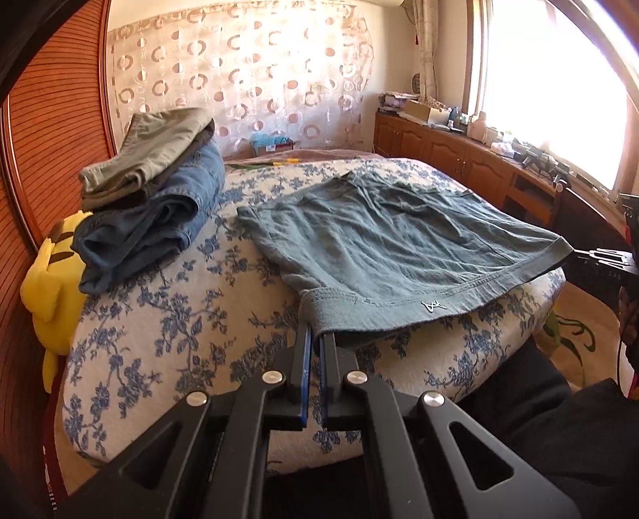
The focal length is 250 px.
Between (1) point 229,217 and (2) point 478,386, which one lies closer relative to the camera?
(2) point 478,386

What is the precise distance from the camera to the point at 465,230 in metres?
0.306

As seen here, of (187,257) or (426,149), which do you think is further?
(426,149)

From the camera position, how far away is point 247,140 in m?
1.865

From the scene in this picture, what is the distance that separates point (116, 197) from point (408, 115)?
214.0cm

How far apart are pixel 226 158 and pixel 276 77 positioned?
834 millimetres

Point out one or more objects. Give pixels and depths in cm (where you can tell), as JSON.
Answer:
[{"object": "yellow plush toy", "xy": [52, 272]}, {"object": "blue-flowered cushion", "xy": [168, 319], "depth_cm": 19.2}]

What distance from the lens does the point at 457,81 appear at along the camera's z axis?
1383mm

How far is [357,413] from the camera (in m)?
0.066

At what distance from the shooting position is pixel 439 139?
143.7 centimetres

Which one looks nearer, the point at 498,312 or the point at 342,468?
the point at 342,468

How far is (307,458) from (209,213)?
295 millimetres

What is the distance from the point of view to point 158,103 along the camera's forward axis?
1.347 metres

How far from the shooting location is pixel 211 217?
326mm

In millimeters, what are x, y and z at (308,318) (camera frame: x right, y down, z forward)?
(-5, 28, 128)

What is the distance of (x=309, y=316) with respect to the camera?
13.0 cm

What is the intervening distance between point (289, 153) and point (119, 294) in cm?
138.9

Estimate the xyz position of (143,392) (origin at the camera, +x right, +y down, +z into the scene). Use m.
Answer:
(-0.136, 0.099, 0.136)
